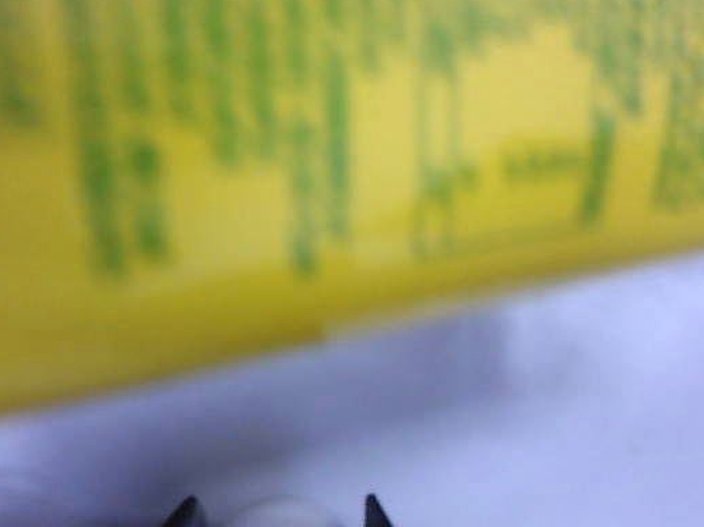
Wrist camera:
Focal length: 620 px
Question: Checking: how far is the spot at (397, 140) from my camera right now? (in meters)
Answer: I'd say 0.047 m.

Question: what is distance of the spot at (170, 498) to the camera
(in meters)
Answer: Close to 0.105 m.

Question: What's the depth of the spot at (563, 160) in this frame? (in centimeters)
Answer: 5.5 cm or so.

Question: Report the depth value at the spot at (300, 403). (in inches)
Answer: Roughly 4.5 in.

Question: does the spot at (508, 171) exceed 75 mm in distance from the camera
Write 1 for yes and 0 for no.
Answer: 0

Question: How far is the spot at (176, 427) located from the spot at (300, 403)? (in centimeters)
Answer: ~2.2 cm

